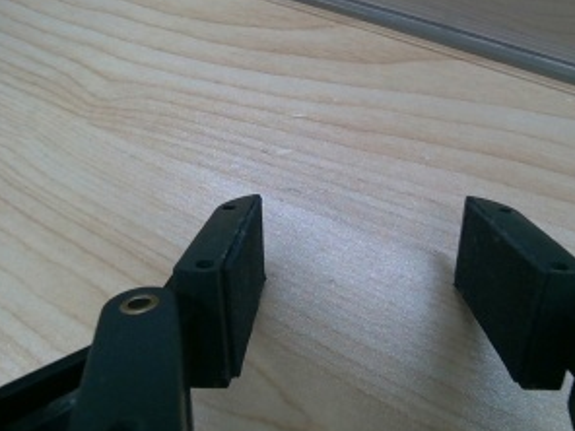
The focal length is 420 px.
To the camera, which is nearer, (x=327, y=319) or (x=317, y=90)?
(x=327, y=319)

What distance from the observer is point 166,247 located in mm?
114

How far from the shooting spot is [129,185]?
125 millimetres

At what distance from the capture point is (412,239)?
0.110 meters

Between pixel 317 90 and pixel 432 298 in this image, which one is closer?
pixel 432 298

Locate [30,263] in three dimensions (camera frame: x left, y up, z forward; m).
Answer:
(0.067, -0.012, 0.115)

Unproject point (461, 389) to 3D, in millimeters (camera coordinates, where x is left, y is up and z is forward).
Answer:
(-39, -39, 91)

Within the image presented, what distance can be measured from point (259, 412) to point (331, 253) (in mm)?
41

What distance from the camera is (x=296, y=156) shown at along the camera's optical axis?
0.413ft

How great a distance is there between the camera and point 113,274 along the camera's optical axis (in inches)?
4.38

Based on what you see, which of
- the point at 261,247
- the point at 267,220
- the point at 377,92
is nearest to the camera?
the point at 261,247

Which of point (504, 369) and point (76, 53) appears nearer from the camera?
point (504, 369)

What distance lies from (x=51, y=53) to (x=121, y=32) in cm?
2.5

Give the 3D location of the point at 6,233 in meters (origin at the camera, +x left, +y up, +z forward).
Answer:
(0.076, -0.005, 0.120)

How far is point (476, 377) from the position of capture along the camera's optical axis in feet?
0.301

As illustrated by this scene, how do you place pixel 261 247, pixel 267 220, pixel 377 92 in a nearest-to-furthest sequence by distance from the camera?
pixel 261 247 → pixel 267 220 → pixel 377 92

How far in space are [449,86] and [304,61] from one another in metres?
0.051

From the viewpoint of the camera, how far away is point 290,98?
0.451ft

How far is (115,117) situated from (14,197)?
3.7cm

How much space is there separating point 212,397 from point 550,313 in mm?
71

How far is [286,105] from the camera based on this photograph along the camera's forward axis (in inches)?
5.35

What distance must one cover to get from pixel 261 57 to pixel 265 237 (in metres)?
0.071

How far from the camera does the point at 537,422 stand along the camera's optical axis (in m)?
0.086
